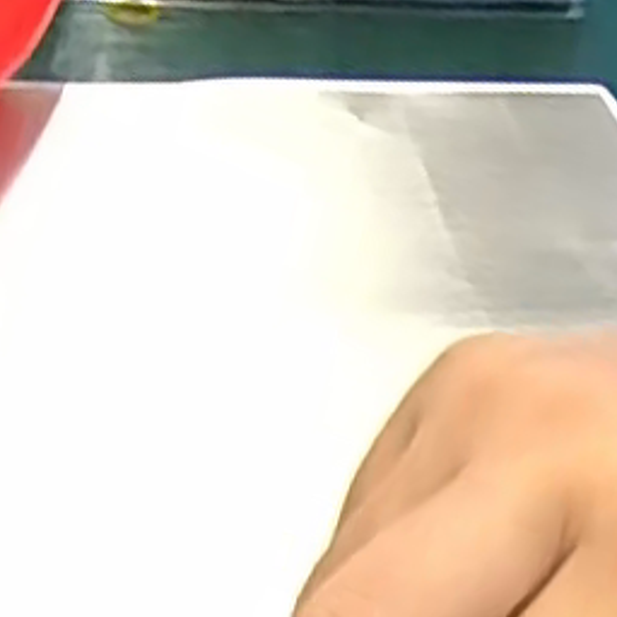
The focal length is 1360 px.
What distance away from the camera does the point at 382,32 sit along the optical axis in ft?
1.888

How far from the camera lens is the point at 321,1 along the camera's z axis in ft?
1.870

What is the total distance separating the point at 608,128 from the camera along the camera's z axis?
0.490m

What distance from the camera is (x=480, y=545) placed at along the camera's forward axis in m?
0.194

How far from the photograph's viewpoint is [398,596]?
191 mm

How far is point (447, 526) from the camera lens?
0.643 ft

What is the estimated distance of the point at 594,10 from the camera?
57.4 cm

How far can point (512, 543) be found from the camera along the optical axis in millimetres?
194

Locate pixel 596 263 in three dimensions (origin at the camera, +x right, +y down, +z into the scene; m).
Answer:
(0.089, -0.014, 0.415)

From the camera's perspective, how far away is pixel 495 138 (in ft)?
1.564
